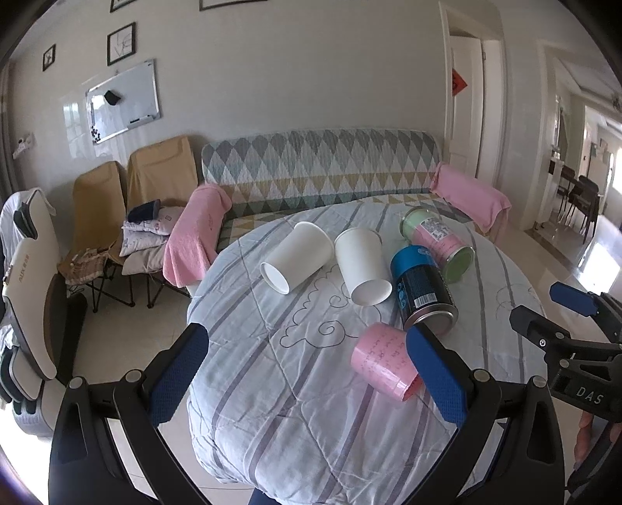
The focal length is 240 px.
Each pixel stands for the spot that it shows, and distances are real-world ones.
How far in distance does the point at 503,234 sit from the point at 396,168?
0.843 m

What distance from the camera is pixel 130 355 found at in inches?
38.40

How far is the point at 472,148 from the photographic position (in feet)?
6.773

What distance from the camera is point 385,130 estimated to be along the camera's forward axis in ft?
4.544

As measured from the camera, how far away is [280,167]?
1.283m

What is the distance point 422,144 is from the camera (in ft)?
4.562

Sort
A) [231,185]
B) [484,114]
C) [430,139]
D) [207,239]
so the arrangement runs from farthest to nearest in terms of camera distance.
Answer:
[484,114], [430,139], [231,185], [207,239]

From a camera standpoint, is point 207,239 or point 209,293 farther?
point 207,239

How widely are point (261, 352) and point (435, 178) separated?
1669 millimetres

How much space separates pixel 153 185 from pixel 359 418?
157.9cm

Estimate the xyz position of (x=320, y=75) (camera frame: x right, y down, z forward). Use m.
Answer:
(0.096, -1.122, 1.175)

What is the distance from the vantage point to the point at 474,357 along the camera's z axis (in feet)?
0.676

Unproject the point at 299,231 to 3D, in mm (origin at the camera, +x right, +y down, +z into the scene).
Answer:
(-8, -33, 326)

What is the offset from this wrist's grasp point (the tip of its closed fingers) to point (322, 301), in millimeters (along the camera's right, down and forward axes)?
(22, 23, 173)

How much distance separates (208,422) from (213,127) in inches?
58.91

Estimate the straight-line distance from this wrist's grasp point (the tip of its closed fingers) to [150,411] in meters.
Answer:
0.094

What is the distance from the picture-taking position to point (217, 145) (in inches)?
48.82

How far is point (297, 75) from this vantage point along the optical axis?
115.6 cm

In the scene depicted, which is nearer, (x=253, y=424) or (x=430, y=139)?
(x=253, y=424)

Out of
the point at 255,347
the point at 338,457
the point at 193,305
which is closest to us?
the point at 338,457

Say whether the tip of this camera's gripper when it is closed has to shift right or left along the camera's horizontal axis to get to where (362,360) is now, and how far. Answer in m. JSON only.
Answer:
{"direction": "right", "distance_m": 0.050}

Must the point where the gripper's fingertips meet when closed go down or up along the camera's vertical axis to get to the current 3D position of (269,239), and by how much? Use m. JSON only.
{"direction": "up", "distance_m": 0.065}

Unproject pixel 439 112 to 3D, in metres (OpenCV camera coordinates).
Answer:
(1.074, -1.141, 1.434)

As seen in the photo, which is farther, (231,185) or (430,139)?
(430,139)

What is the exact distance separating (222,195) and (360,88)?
1123 millimetres

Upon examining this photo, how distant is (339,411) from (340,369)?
47 mm

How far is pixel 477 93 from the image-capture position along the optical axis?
5.388 feet
